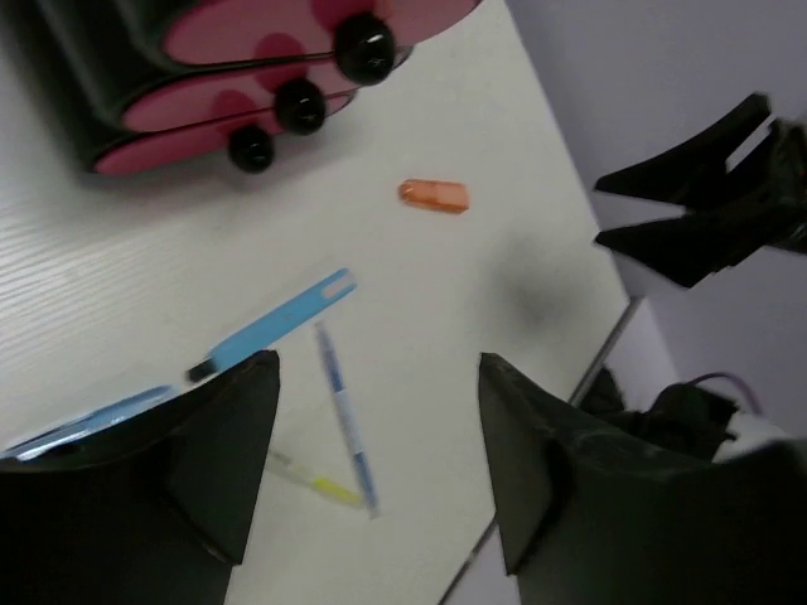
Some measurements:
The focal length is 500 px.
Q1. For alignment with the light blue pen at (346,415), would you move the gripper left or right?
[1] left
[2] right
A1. 1

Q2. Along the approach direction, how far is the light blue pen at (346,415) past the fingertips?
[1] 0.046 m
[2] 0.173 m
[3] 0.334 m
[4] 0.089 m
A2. 4

